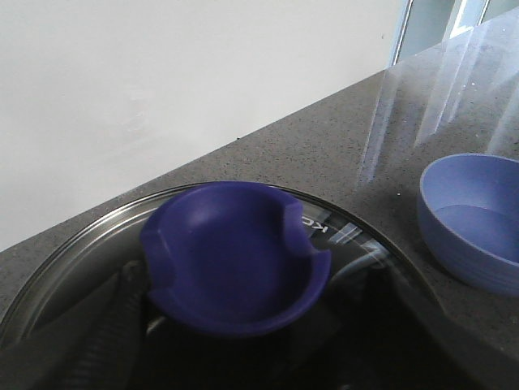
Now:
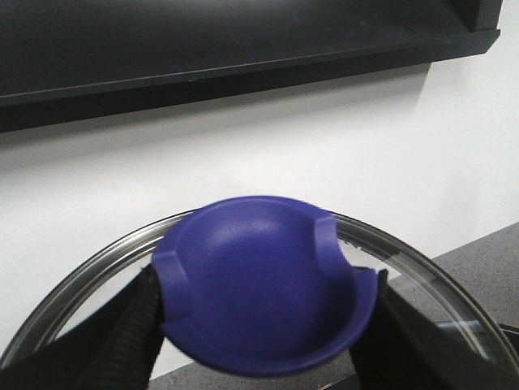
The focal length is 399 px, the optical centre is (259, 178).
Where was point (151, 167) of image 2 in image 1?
out of view
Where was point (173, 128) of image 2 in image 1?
out of view
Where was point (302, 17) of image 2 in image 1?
out of view
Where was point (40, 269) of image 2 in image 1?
out of view
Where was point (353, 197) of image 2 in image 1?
[128, 47]
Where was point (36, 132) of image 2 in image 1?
out of view
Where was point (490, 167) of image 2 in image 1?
[306, 19]
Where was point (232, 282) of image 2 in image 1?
moved
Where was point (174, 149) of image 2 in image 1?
out of view
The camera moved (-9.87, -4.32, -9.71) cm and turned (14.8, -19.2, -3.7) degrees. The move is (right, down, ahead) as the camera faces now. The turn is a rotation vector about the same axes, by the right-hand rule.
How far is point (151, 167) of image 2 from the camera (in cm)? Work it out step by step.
Match in image 1: out of view, so can't triangulate
Depth by eye ≈ 35.6 cm
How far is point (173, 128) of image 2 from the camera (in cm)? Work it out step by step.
Match in image 1: out of view, so can't triangulate
Depth by eye ≈ 35.3 cm
